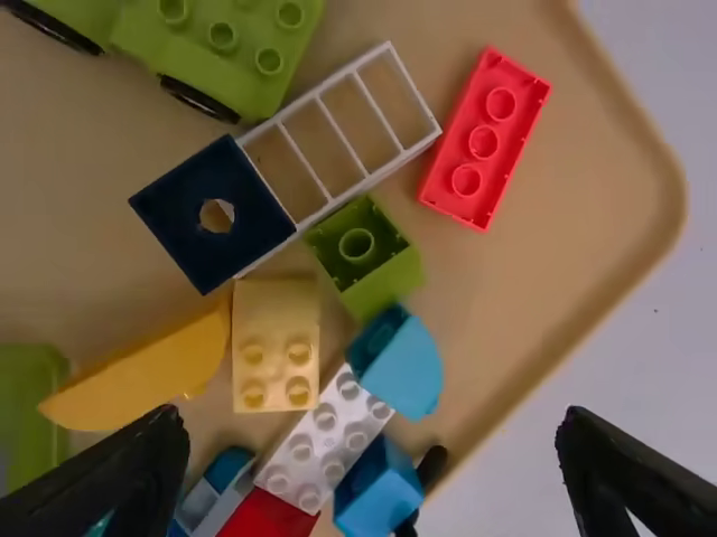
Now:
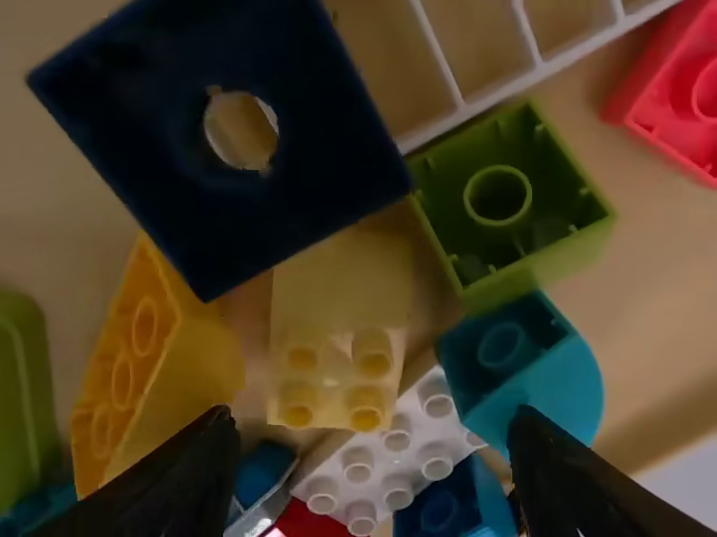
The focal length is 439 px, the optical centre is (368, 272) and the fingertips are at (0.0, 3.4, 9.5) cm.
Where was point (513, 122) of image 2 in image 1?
[361, 206]
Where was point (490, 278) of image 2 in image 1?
[354, 285]
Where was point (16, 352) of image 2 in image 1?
[52, 384]
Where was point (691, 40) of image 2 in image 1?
[444, 157]
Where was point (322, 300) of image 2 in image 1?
[266, 320]
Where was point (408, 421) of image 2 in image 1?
[333, 406]
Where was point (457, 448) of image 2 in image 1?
[370, 425]
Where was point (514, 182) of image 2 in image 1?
[365, 237]
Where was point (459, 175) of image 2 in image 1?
[336, 237]
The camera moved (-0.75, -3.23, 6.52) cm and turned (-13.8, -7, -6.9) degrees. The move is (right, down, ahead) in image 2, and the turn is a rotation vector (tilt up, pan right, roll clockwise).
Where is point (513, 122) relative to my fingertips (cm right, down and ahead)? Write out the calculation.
In image 1: (361, 206)
Lens distortion: small
Without the rotation = (361, 206) rotated by (13.8, 7, 6.9) degrees = (432, 94)
Shift in x = 432 − 513 = -81 px
Pixels from centre = 432 − 368 = 64 px
Depth = (focal length × move right − pixels from centre × move ahead) / shift = (439 × (-0.75) − 64 × 6.52) / (-81) = (-329.25 − 417.28) / (-81) = -746.53 / (-81) = 9.2 cm
Right of the camera = (x − centre x) × depth / focal length = (513 − 368) × 9.2 / 439 = 3.0 cm
Down from the camera = (y − centre y) × depth / focal length = (122 − 272) × 9.2 / 439 = -3.1 cm
Offset = (right, down, depth) − fingertips = (3.0, -3.1, 9.2) − (0.0, 3.4, 9.5) = (3.0, -6.5, -0.3) cm
Would the fingertips close on that exact spot? no
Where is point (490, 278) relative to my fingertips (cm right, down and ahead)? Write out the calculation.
In image 1: (354, 285)
Lens distortion: small
Without the rotation = (354, 285) rotated by (13.8, 7, 6.9) degrees = (413, 179)
Shift in y = 179 − 278 = -99 px
Pixels from centre = 179 − 272 = -93 px
Depth = (focal length × move down − pixels from centre × move ahead) / shift = (439 × (-3.23) − (-93) × 6.52) / (-99) = (-1417.97 − (-606.36)) / (-99) = -811.61 / (-99) = 8.2 cm
Right of the camera = (x − centre x) × depth / focal length = (490 − 368) × 8.2 / 439 = 2.3 cm
Down from the camera = (y − centre y) × depth / focal length = (278 − 272) × 8.2 / 439 = 0.1 cm
Offset = (right, down, depth) − fingertips = (2.3, 0.1, 8.2) − (0.0, 3.4, 9.5) = (2.3, -3.3, -1.3) cm
Would the fingertips close on that exact spot? no
